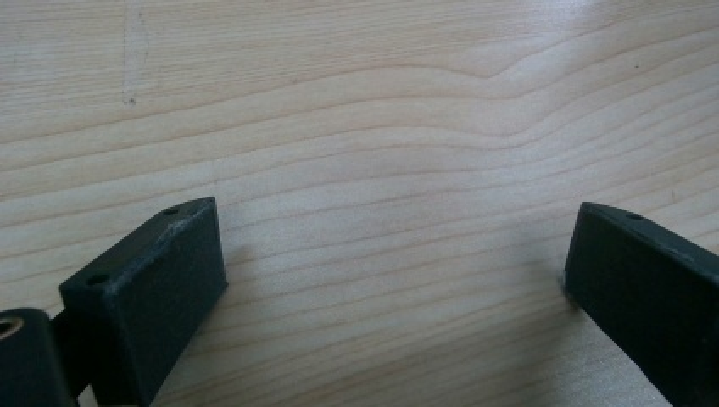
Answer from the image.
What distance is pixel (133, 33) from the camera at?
5.3 inches.
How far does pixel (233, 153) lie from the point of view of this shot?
4.5 inches.
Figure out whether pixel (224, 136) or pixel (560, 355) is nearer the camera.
Pixel (560, 355).
